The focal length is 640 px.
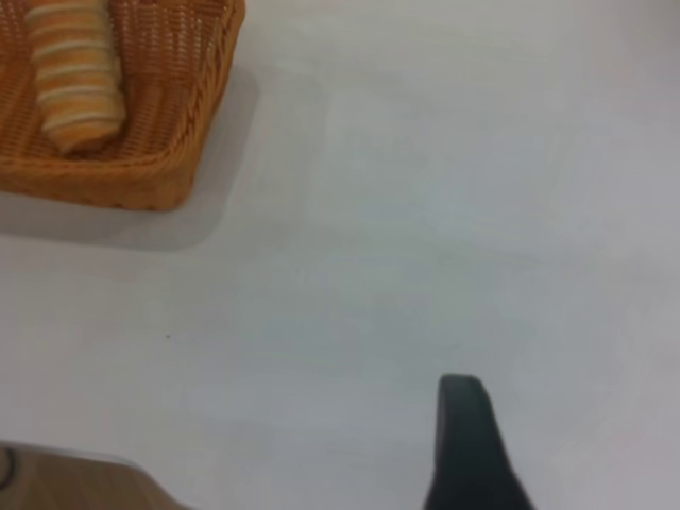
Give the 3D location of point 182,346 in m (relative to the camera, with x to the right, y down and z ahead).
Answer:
(-0.107, 0.061, 0.456)

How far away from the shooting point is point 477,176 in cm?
54.2

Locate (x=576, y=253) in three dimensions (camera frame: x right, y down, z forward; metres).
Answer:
(0.188, -0.006, 0.505)

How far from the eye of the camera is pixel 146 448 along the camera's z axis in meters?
0.42

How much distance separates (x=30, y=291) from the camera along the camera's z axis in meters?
0.47

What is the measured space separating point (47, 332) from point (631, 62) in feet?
1.85

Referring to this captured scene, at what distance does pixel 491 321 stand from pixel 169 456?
241 mm

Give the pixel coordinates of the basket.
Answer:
(158, 149)

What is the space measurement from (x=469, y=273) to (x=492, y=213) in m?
0.06

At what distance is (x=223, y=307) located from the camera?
47.3 centimetres

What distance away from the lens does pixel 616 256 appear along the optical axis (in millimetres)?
505

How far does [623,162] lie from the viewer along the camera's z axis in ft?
1.82

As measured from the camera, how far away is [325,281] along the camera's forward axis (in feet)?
1.60

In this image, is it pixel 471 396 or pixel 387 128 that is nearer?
pixel 471 396

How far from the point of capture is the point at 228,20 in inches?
19.75

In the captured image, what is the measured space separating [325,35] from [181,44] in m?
0.14

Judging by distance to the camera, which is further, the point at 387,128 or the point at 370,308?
the point at 387,128

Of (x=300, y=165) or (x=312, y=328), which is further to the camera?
(x=300, y=165)
